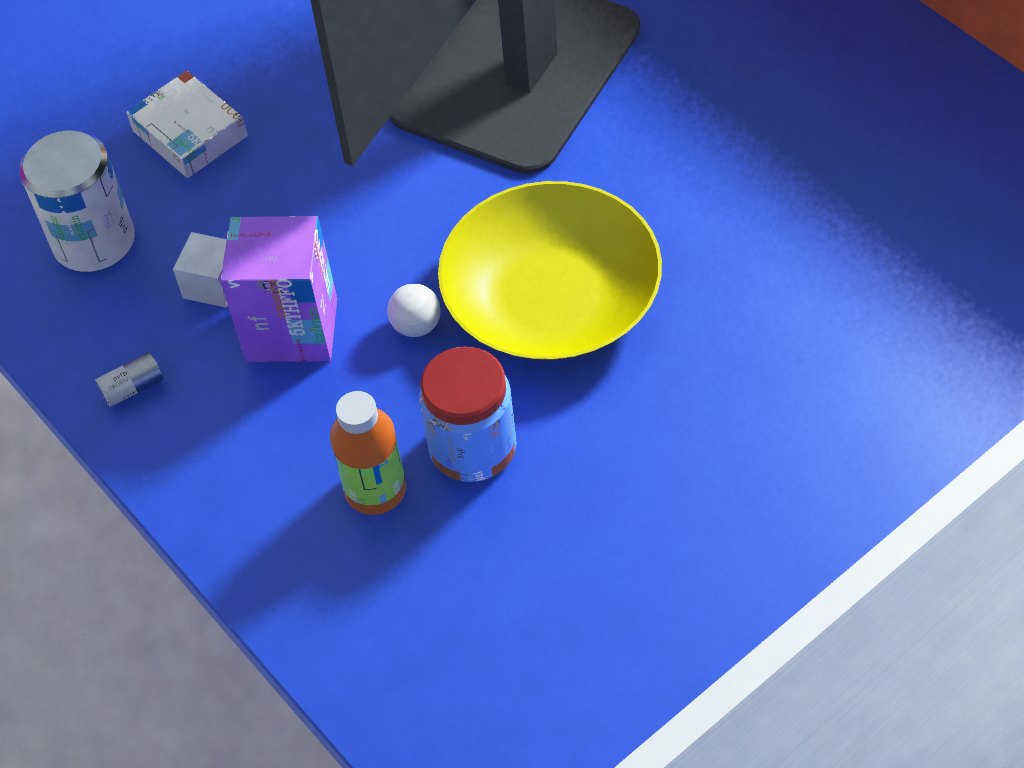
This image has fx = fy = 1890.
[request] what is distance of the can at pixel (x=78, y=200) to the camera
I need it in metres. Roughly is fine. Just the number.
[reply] 1.6
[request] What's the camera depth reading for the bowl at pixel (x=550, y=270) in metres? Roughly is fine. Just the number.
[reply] 1.6
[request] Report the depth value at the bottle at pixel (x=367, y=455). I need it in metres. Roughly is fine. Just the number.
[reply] 1.4
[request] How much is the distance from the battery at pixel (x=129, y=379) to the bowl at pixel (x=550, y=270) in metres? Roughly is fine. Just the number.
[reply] 0.4
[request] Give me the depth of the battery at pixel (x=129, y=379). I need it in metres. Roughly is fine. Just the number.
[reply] 1.6
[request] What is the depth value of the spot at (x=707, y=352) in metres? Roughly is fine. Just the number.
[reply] 1.6
